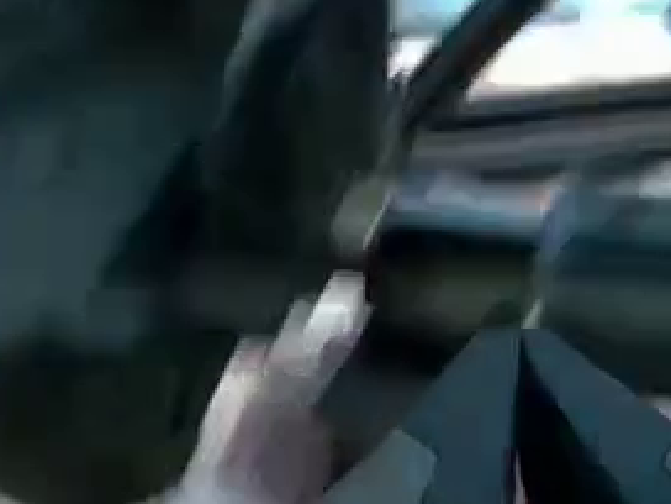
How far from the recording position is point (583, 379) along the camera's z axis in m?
0.085

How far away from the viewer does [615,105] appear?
0.406 meters

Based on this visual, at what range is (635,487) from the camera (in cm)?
6.2

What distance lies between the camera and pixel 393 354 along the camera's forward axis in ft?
0.461

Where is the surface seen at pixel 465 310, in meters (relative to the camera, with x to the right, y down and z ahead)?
(0.022, 0.009, 0.130)

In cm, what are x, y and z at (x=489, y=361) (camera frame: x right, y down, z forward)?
(1.8, 1.3, 9.2)

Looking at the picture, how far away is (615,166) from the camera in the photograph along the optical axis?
380mm

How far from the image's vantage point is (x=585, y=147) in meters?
0.389

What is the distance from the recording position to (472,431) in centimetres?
7.3

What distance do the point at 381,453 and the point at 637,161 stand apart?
34.9 centimetres

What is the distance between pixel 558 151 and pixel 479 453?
341 millimetres

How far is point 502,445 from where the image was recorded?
71 mm

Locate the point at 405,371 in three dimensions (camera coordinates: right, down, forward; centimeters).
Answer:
(1.3, 2.1, 14.0)

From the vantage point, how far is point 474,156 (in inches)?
15.34
